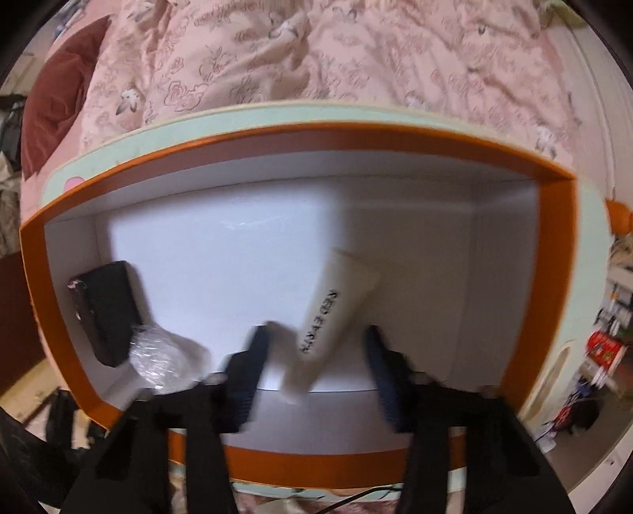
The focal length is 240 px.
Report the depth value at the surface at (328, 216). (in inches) 5.2in from the camera.
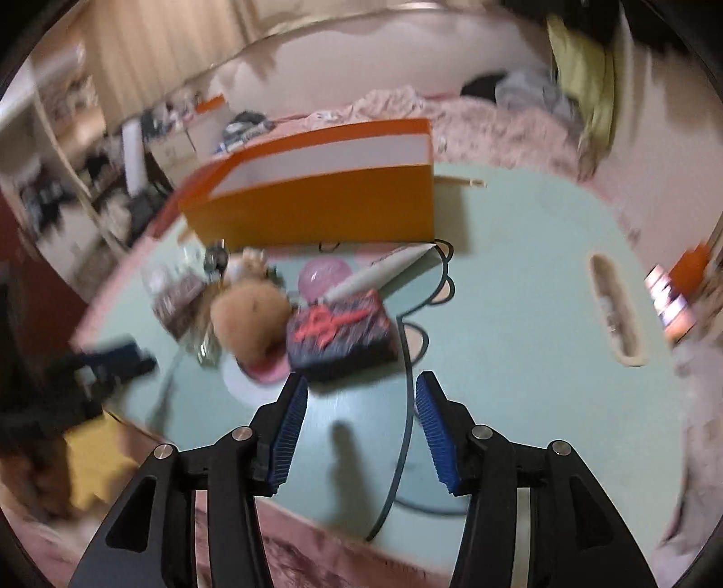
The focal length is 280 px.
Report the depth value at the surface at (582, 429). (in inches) 4.1in from the camera.
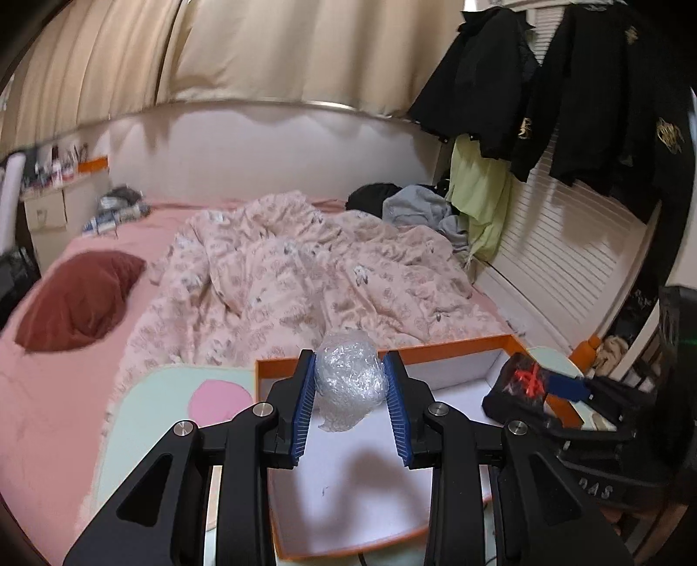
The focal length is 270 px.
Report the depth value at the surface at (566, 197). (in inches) 24.1in from the camera.
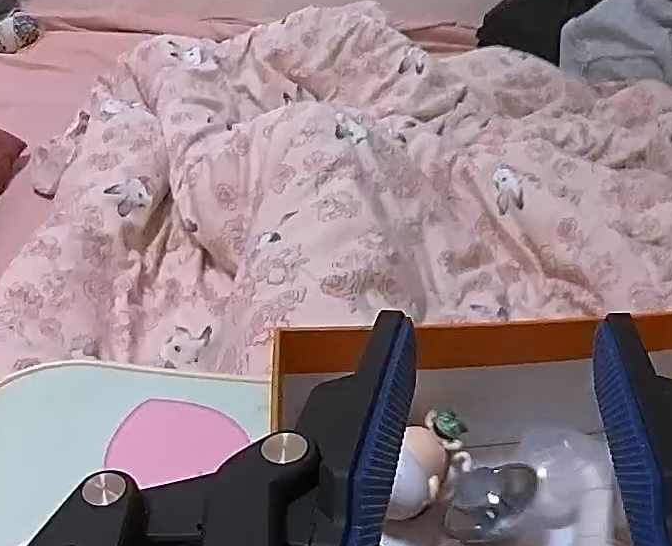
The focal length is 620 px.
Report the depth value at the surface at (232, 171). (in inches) 25.8in from the camera.
